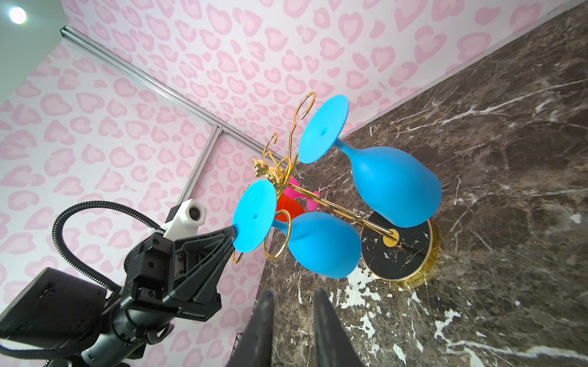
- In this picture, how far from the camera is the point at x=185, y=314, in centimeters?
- Looks like 22.5 centimetres.
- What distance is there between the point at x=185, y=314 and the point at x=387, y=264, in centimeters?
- Estimated: 35.3 centimetres.
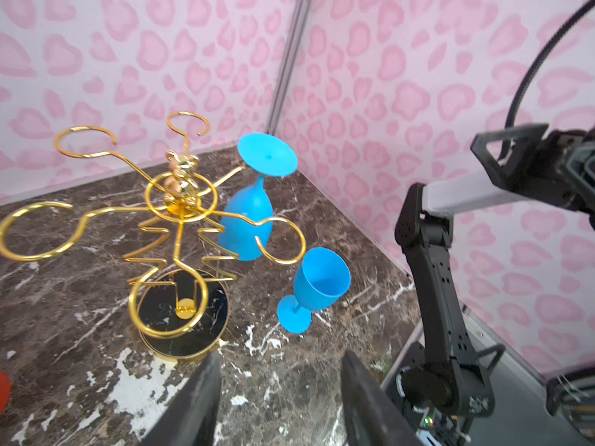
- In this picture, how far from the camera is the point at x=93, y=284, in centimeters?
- Looks like 42.4 centimetres.
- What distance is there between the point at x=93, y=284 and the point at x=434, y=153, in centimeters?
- Estimated: 77.7 centimetres.
